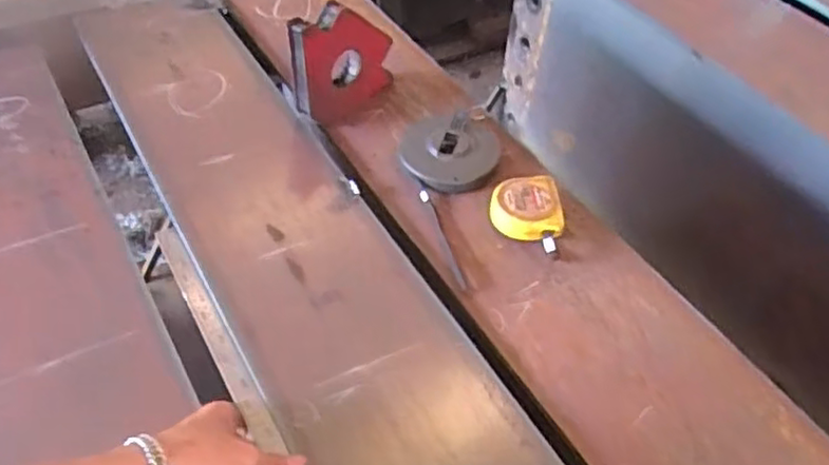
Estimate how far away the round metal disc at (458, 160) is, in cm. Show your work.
Edge pixels: (397, 152), (500, 152)
True span ~ 11.4 cm
Apparent span = 500 - 397 = 103 px
Focal length ~ 710 px
Depth = focal length * true span / apparent span = 710 * 11.4 / 103 = 78.6 cm
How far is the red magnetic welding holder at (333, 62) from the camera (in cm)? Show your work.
Edge pixels: (333, 0), (333, 123)
True span ~ 14.0 cm
Apparent span = 123 - 0 = 123 px
Depth = focal length * true span / apparent span = 710 * 14.0 / 123 = 80.8 cm
